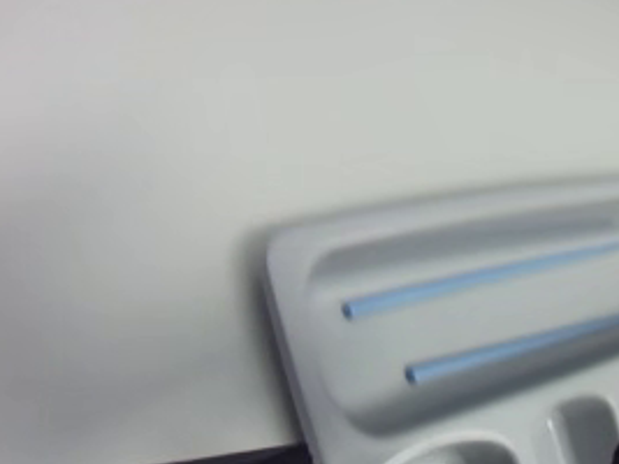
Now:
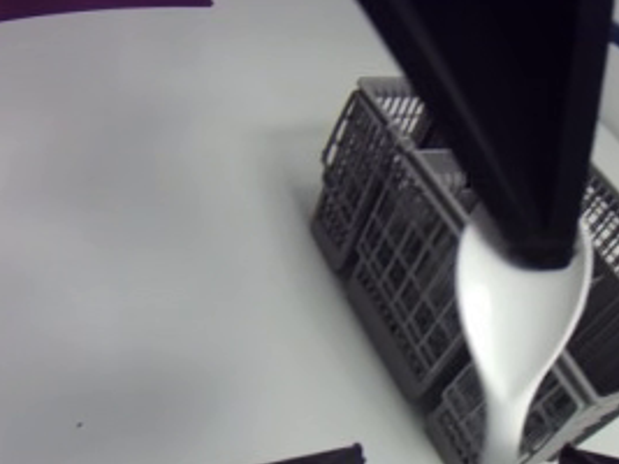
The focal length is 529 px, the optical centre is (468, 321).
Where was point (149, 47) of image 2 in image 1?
out of view
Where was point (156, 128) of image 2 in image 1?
out of view
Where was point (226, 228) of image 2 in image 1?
out of view
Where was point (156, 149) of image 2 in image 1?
out of view
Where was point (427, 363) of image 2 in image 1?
out of view
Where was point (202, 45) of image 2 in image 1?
out of view
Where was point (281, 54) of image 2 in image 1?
out of view
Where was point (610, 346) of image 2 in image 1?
out of view
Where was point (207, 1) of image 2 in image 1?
out of view
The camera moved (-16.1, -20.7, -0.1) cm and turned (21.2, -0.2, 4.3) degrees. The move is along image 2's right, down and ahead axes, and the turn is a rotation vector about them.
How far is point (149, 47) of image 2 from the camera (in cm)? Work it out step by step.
Match in image 1: out of view, so can't triangulate
Depth by eye ≈ 39.2 cm
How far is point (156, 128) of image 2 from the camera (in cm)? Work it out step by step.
Match in image 1: out of view, so can't triangulate
Depth by eye ≈ 33.7 cm
